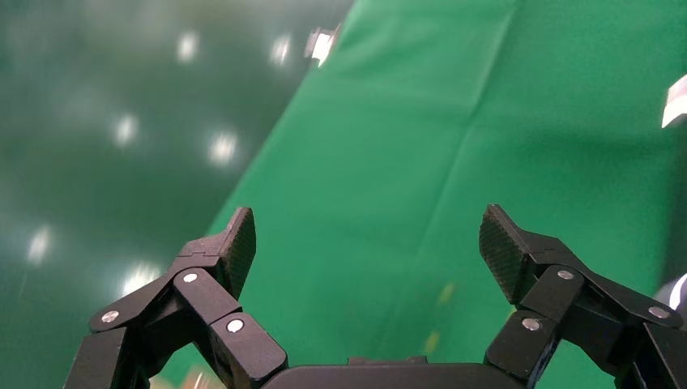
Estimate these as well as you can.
What's the distance from my viewpoint to the spot at column 642, row 275, in cm? Answer in JSON. -> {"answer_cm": 33.7}
What's the depth of the spot at column 280, row 207 in this frame, in cm? Answer in JSON. -> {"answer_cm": 44.8}
How far does the camera sit from the spot at column 26, row 267, in cm? Answer in JSON. -> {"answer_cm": 48.1}
The spot at column 610, row 252 or the spot at column 27, row 368: which one is farther away from the camera? Answer in JSON. -> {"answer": "spot at column 27, row 368"}
Report the depth value at the spot at column 116, row 264. Give it in cm. Answer in JSON. -> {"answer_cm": 46.0}
What's the depth of the spot at column 621, row 261 in this frame, in cm? Answer in JSON. -> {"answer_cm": 34.6}
Straight-line distance, the spot at column 26, row 267 to the spot at column 280, row 207, in cm? Answer in JSON. -> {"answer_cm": 36.8}
